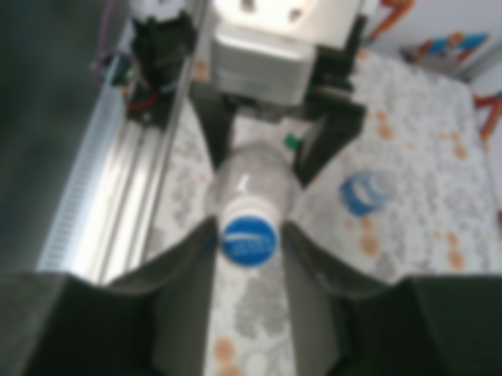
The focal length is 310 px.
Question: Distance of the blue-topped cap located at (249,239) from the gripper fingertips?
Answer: 11 mm

